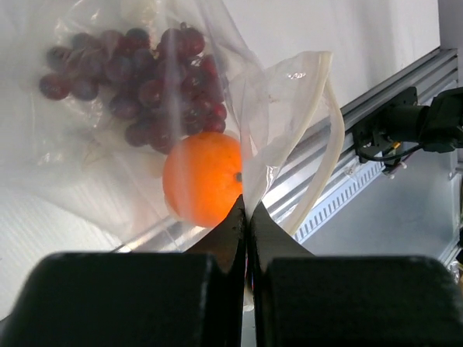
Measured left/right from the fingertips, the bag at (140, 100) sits 10.0 cm left.
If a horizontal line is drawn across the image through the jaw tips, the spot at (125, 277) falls below it.
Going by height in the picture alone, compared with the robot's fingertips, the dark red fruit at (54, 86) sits higher.
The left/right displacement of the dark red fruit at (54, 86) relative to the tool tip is 15.7 cm left.
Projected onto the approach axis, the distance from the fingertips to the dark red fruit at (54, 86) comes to 12.2 cm.
